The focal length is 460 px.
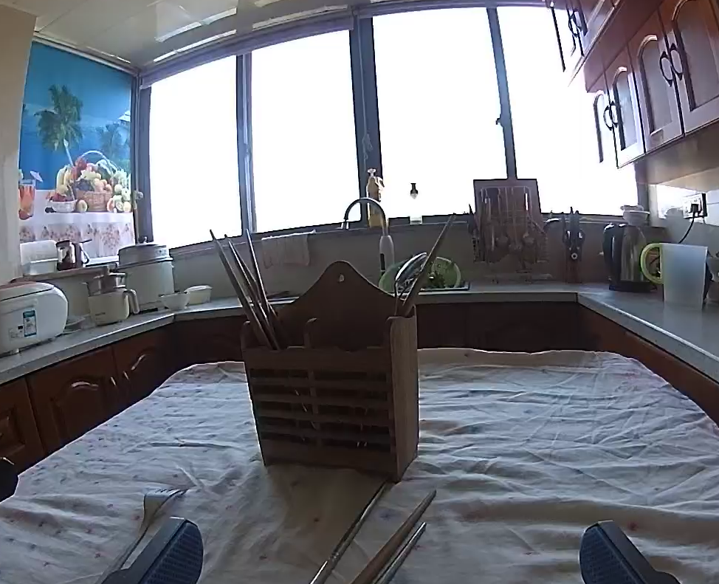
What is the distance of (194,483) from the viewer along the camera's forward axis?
37.7 cm

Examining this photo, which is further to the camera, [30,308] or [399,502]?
[30,308]

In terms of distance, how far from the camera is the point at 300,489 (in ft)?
1.17

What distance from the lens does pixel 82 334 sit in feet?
4.50

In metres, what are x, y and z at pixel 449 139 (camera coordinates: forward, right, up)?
(2.096, 0.415, 0.751)

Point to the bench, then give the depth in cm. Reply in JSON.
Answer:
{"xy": [564, 475], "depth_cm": 33.2}

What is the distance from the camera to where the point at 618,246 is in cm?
131.0

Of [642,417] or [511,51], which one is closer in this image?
[642,417]

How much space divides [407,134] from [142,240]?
1577 mm

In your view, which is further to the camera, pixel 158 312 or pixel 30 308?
pixel 158 312

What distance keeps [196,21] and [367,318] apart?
2.42m

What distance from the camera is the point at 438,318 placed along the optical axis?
1.42 m

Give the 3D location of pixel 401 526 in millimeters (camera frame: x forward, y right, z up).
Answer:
(291, 29, -165)

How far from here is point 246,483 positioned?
0.37m

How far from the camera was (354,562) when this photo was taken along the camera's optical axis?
0.25 meters

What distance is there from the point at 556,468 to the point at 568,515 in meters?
0.08

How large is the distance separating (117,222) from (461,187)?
1806mm

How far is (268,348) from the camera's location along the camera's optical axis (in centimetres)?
40.2

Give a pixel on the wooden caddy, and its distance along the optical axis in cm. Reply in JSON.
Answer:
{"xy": [335, 393], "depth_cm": 37.7}
